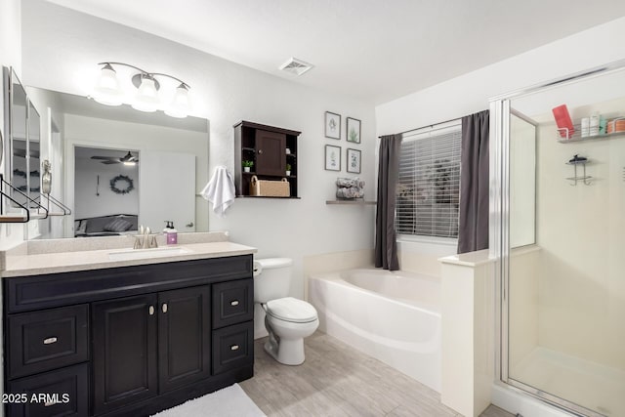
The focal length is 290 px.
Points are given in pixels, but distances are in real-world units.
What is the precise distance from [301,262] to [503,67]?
8.56 ft

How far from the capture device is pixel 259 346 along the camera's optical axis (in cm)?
269

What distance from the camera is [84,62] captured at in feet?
6.63

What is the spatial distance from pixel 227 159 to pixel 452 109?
2271mm

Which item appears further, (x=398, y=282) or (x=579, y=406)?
(x=398, y=282)

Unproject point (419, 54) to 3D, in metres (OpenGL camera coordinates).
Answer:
(0.91, 1.31, -2.50)

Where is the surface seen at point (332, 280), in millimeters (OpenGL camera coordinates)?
(199, -718, -2930)

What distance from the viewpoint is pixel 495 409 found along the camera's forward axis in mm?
1817

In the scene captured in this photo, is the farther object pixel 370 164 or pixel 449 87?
pixel 370 164

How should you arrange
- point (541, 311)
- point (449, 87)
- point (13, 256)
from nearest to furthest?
point (13, 256) → point (541, 311) → point (449, 87)

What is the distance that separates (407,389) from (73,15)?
339 centimetres

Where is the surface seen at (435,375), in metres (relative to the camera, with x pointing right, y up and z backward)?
(0.83, -1.14, -2.01)

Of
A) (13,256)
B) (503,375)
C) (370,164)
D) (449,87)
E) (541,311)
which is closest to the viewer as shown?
(13,256)

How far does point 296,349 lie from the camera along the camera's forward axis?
235 cm

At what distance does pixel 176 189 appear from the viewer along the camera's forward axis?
2.38 m

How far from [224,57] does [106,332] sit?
2264 millimetres

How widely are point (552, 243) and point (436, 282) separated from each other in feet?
3.35

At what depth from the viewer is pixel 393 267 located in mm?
3389

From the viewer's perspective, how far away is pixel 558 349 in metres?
2.16

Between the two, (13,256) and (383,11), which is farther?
(383,11)

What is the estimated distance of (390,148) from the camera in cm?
346

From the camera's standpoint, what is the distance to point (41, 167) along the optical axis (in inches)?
70.5

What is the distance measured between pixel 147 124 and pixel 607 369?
3678 millimetres
